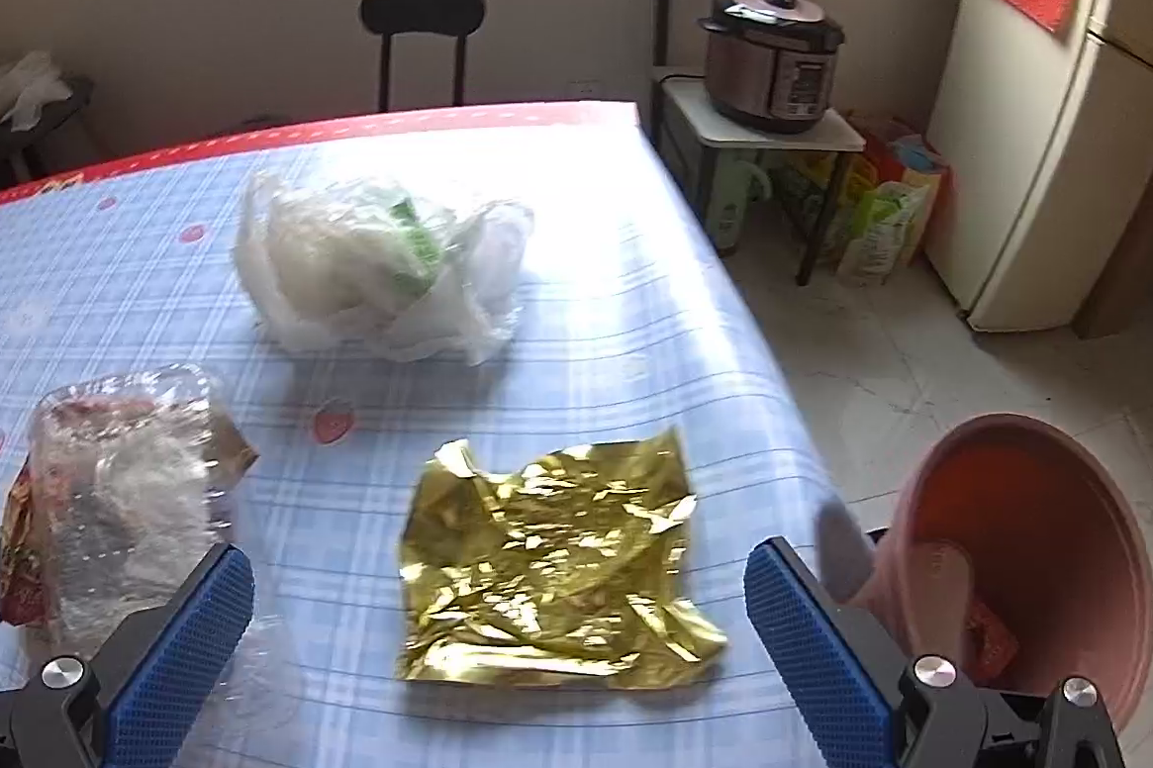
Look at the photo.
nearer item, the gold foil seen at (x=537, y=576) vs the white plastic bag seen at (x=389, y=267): the gold foil
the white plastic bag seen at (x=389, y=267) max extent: 17.3 cm
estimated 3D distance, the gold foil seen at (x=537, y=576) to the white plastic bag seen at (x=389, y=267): 18.2 cm
